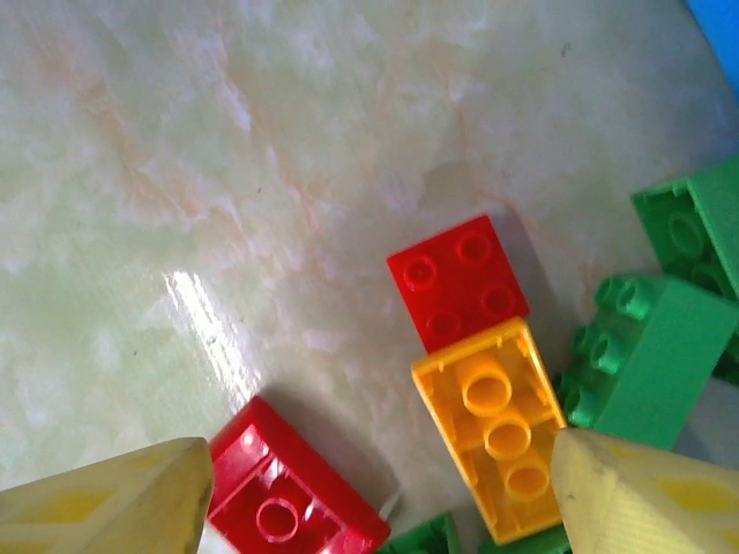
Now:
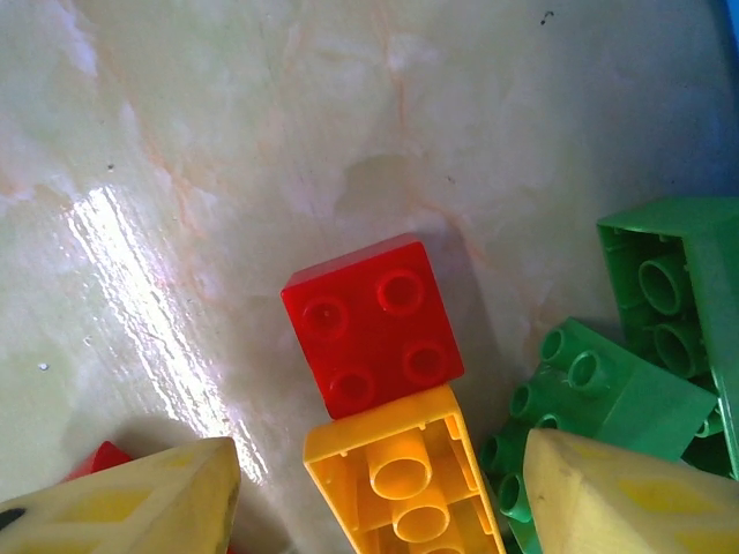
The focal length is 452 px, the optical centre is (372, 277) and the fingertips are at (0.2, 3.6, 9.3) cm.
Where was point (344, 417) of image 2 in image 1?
[438, 349]
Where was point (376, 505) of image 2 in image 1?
[468, 427]
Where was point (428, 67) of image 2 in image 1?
[479, 96]
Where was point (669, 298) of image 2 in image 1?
[694, 243]
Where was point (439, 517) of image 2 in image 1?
[521, 434]
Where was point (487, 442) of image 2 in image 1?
[554, 376]
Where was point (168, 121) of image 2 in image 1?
[297, 155]
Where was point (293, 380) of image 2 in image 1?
[393, 342]
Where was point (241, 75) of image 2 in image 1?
[346, 118]
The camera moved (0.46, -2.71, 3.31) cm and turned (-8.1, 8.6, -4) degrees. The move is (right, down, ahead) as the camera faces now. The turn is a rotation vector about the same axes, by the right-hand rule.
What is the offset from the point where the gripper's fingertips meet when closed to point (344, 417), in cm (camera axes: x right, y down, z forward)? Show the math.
In image 1: (438, 349)
Lens distortion: small
With the camera's turn undone = (438, 349) rotated by (8.1, -8.6, 4) degrees = (366, 286)
Parallax in y = 286 - 417 = -131 px
Pixels from centre = 286 - 277 = 9 px
Depth = (focal length · move down - pixels from centre · move ahead) / parallax = (452 · (-2.71) - 9 · 3.31) / (-131) = (-1224.92 - 29.79) / (-131) = -1254.71 / (-131) = 9.6 cm
Right of the camera = (x - centre x) · depth / focal length = (344 - 372) · 9.6 / 452 = -0.6 cm
Down from the camera = (y - centre y) · depth / focal length = (417 - 277) · 9.6 / 452 = 3.0 cm
Offset = (right, down, depth) - fingertips = (-0.6, 3.0, 9.6) - (0.2, 3.6, 9.3) = (-0.8, -0.6, 0.3) cm
Between the fingers? maybe
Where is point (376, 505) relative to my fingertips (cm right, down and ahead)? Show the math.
In image 1: (468, 427)
Lens distortion: small
With the camera's turn undone = (468, 427) rotated by (8.1, -8.6, 4) degrees = (389, 360)
Parallax in y = 360 - 505 = -145 px
Pixels from centre = 360 - 277 = 83 px
Depth = (focal length · move down - pixels from centre · move ahead) / parallax = (452 · (-2.71) - 83 · 3.31) / (-145) = (-1224.92 - 274.73) / (-145) = -1499.65 / (-145) = 10.3 cm
Right of the camera = (x - centre x) · depth / focal length = (376 - 372) · 10.3 / 452 = 0.1 cm
Down from the camera = (y - centre y) · depth / focal length = (505 - 277) · 10.3 / 452 = 5.2 cm
Offset = (right, down, depth) - fingertips = (0.1, 5.2, 10.3) - (0.2, 3.6, 9.3) = (-0.1, 1.6, 1.0) cm
Between the fingers? no
